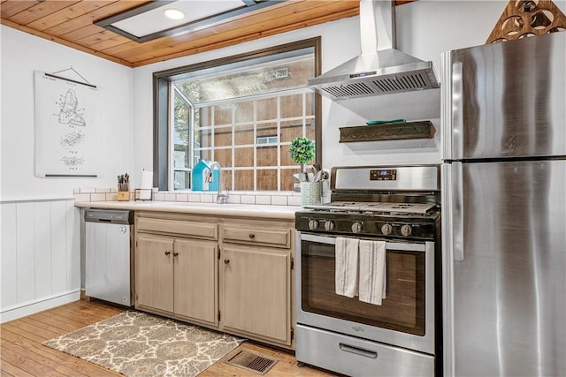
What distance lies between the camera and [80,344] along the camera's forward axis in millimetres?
2281

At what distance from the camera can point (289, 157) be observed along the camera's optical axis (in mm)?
3082

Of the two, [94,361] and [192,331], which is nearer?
[94,361]

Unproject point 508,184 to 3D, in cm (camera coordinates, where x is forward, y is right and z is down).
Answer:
(141, 91, -1)

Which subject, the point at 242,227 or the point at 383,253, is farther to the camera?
the point at 242,227

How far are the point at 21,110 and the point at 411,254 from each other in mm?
3098

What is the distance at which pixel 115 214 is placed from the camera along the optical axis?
288cm

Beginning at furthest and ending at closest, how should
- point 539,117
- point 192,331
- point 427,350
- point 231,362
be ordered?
1. point 192,331
2. point 231,362
3. point 427,350
4. point 539,117

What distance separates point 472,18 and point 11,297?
12.6ft

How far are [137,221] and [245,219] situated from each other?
1.05m

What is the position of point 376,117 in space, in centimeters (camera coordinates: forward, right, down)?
(246, 66, -50)

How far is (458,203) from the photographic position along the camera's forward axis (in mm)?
1502

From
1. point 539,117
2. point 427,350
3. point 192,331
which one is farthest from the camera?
point 192,331

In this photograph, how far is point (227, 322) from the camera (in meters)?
2.36

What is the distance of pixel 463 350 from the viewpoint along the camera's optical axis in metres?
1.52

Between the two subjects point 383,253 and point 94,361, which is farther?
point 94,361

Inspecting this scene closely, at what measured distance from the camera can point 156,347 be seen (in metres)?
2.24

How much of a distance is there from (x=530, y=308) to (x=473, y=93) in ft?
2.96

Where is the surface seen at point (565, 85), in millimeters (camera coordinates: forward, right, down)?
(1316, 1066, -390)

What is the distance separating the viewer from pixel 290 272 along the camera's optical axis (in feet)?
7.00

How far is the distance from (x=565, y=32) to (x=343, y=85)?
43.8 inches

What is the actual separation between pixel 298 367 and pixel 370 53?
6.42 feet

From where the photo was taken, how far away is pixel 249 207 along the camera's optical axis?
102 inches
